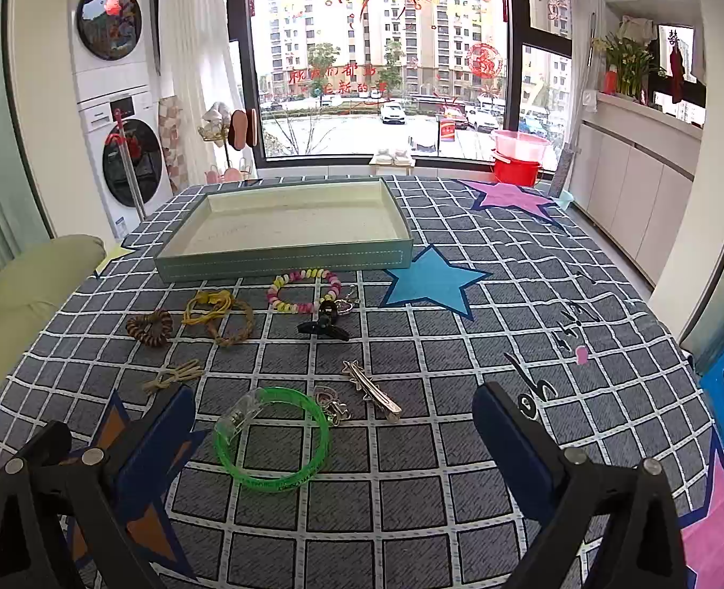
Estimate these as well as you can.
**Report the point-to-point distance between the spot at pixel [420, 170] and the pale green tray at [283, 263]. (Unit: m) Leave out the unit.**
1.98

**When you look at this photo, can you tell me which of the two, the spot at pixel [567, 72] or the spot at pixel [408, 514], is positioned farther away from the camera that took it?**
spot at pixel [567, 72]

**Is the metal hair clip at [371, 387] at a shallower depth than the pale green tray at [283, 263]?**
Yes

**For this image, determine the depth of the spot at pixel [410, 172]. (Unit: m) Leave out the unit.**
1.96

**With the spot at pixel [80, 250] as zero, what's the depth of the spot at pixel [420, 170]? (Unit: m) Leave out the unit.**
1.53

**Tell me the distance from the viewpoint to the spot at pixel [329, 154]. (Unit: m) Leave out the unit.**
2.11

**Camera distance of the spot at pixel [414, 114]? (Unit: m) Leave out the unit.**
1.94

